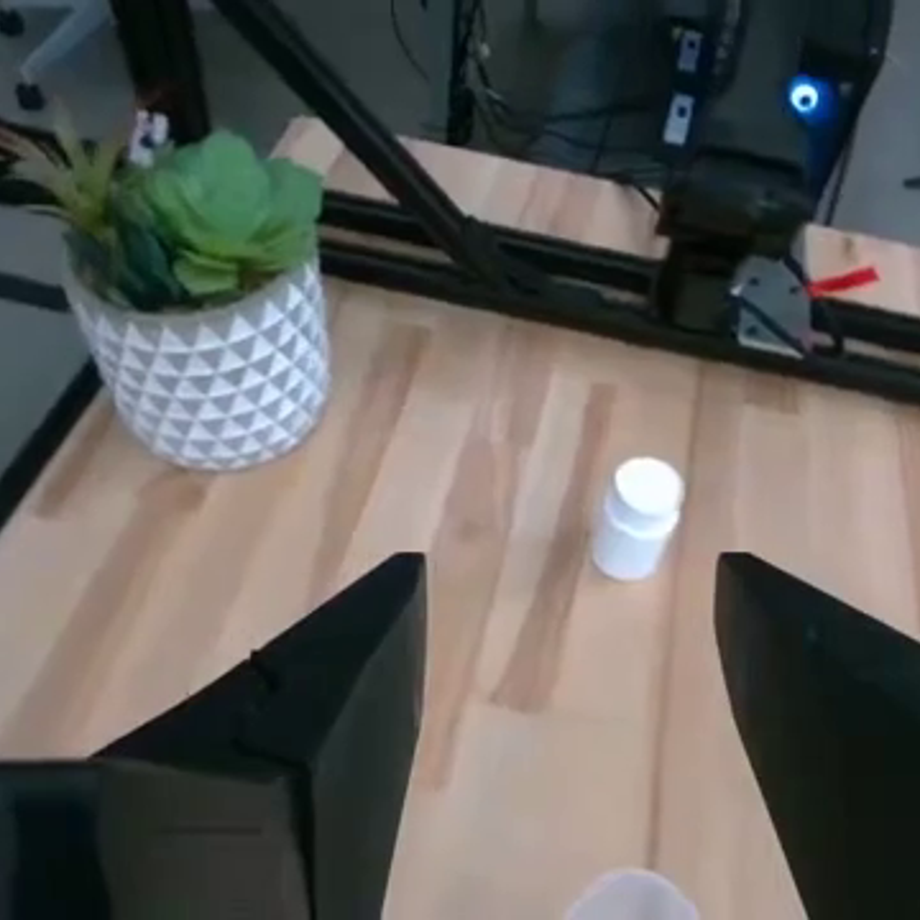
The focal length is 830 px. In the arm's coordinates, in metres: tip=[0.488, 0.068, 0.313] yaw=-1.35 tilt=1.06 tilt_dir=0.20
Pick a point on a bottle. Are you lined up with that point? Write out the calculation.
Bottle: at (637, 520)
Going straight down, the gripper lands: below the image
Offset right in the image ≈ 0.064 m
Offset up in the image ≈ 0.198 m
Image right, in the arm's axes = (cos(yaw), sin(yaw)) = (cos(-1.35), sin(-1.35)) = (0.219, -0.976)
Image up, in the arm's axes = (-sin(yaw), cos(yaw)) = (0.976, 0.219)
Move = offset right * image right + offset up * image up = 0.064 * (0.219, -0.976) + 0.198 * (0.976, 0.219) = (0.207, -0.019) m
New position = tip + move = (0.488, 0.068) + (0.207, -0.019) = (0.695, 0.049) m
Length of the move = sqrt(0.207^2 + (-0.019)^2) = 0.208 m
Lined up (within 0.02 m)? 0.208 >= 0.02, so no
